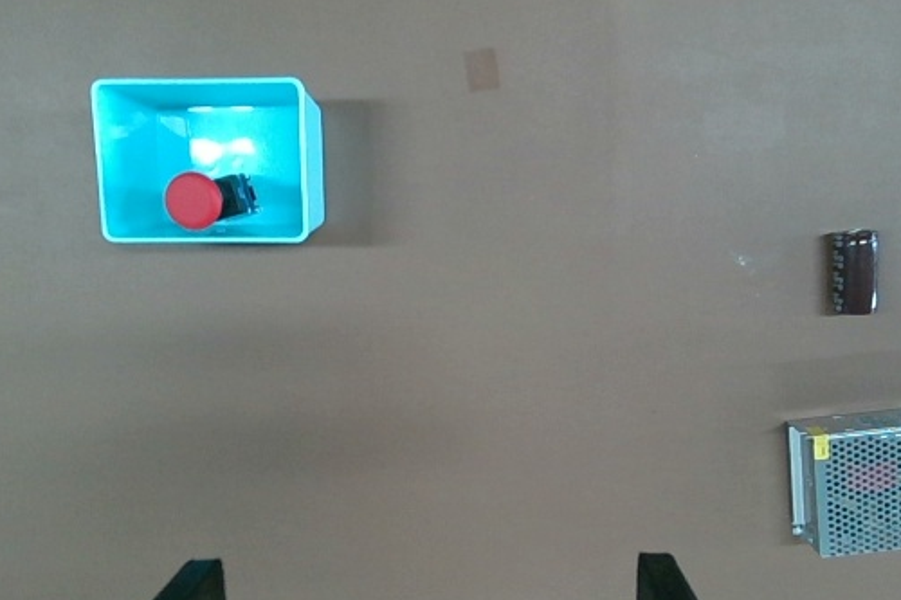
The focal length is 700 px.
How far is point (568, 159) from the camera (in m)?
0.526
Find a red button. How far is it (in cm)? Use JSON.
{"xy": [191, 193], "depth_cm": 46.1}
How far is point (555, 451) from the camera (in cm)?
56.0
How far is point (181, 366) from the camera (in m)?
0.559
